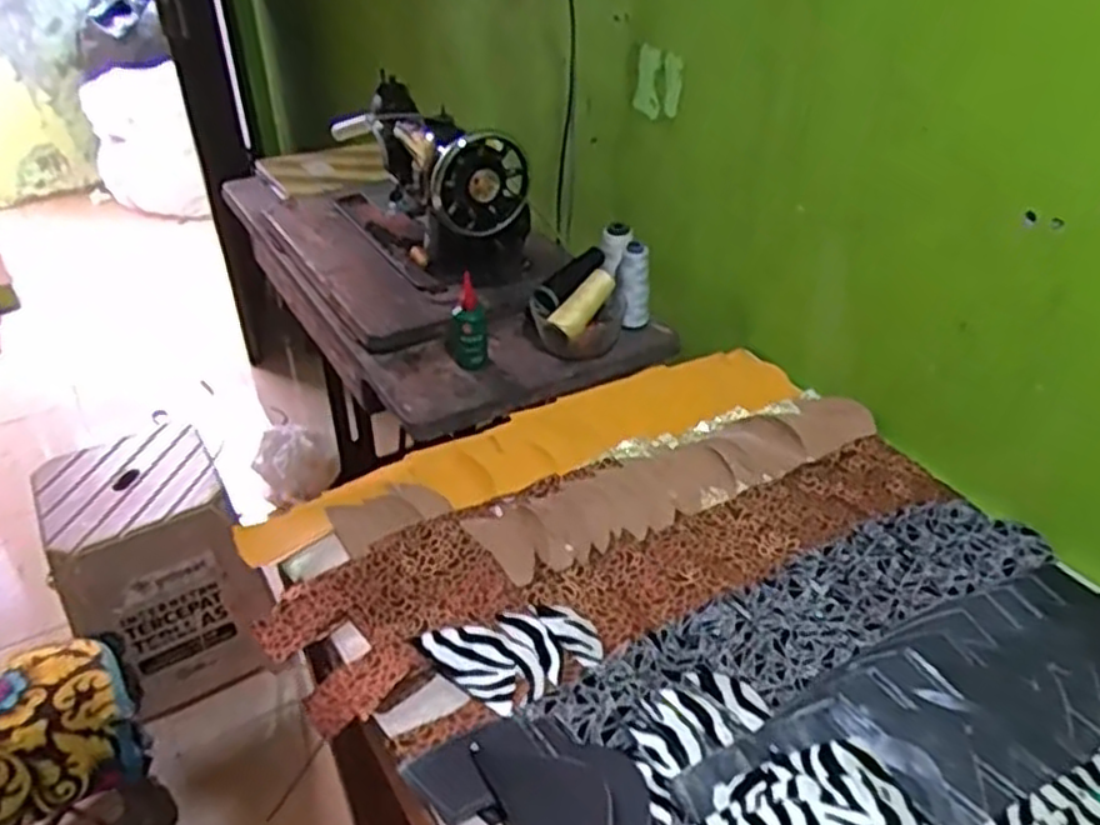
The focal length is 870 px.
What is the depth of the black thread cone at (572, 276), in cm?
112.6
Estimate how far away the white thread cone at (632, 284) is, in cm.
116.2
